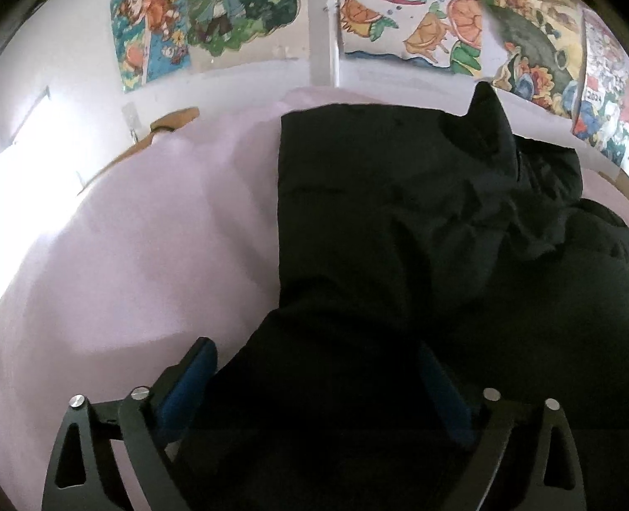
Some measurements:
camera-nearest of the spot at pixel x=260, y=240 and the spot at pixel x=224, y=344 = spot at pixel x=224, y=344
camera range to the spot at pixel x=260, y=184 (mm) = 171
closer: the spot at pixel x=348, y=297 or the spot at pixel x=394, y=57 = spot at pixel x=348, y=297
